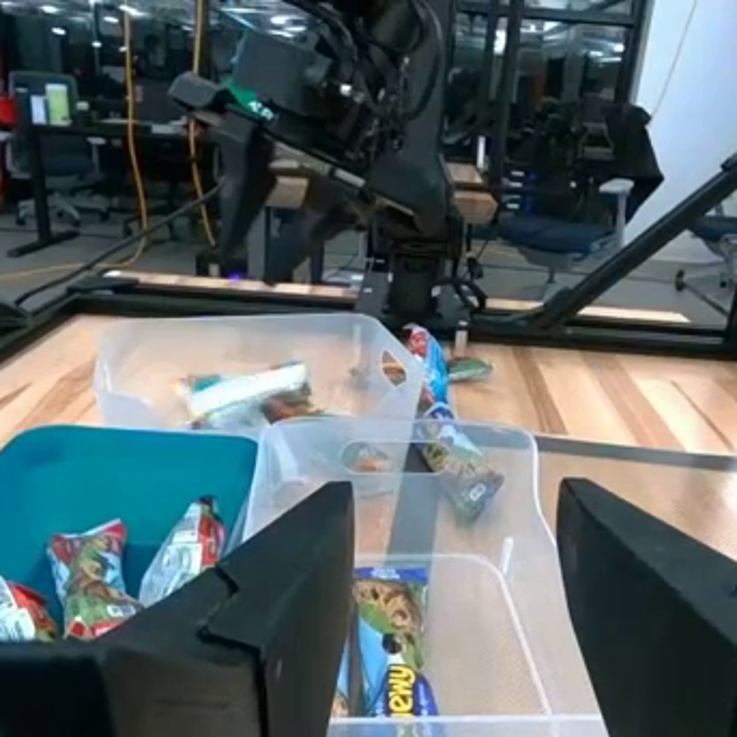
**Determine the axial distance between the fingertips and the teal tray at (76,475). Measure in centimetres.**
23.1 centimetres

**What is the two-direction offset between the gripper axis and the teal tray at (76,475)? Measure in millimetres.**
left 181 millimetres; down 110 millimetres

